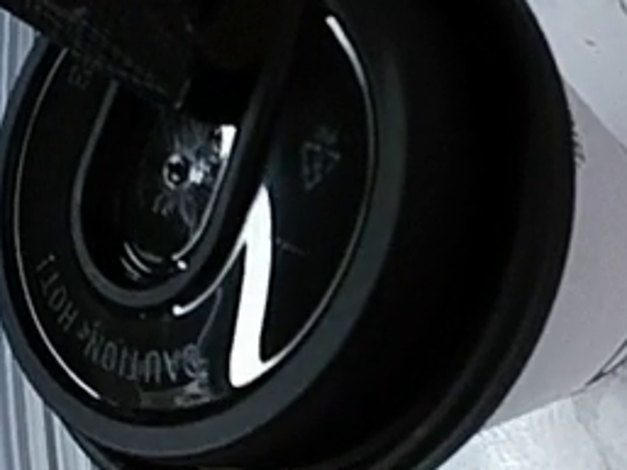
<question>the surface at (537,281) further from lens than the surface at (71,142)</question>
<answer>No</answer>
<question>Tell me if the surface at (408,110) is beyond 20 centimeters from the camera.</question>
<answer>No</answer>
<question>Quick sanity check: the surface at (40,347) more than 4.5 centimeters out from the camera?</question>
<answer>Yes</answer>
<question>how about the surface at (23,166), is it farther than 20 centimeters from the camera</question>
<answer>No</answer>
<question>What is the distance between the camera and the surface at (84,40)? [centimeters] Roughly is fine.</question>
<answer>It's about 10 centimeters away.</answer>
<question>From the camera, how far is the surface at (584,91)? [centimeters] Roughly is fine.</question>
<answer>It's about 20 centimeters away.</answer>
